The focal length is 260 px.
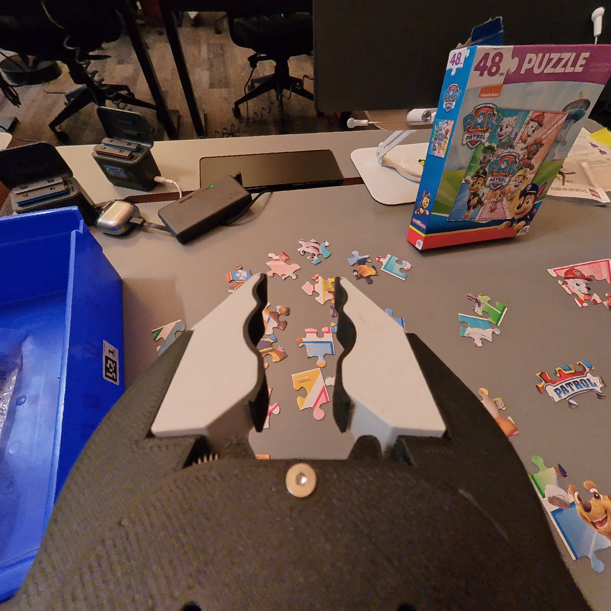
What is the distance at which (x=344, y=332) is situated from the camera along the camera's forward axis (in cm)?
10.8

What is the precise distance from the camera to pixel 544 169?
0.34 metres

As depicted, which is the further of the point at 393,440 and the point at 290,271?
the point at 290,271

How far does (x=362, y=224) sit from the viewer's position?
414 mm

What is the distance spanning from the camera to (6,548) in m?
0.20

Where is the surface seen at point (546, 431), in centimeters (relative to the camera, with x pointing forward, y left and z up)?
(27.3, -25.7, -13.4)

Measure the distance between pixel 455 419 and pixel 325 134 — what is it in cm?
62.0

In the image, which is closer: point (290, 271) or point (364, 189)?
point (290, 271)

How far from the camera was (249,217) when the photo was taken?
16.11 inches

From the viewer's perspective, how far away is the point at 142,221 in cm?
37.1

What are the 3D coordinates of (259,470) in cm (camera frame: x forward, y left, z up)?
(5.2, 0.9, -3.3)

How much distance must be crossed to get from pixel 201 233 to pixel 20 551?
1.185 ft

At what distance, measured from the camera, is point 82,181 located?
42.9 cm

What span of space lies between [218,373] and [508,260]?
469 millimetres

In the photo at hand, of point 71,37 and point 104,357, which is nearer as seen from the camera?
point 104,357

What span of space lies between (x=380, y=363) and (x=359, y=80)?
347mm

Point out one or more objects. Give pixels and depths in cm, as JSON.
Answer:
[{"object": "white monitor stand", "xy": [380, 172], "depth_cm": 48.2}, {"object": "dark power brick", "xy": [205, 206], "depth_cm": 37.8}, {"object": "blue bin", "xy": [49, 297], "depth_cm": 31.7}, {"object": "grey table", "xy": [363, 228], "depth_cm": 41.1}]

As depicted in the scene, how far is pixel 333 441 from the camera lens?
25.8 centimetres
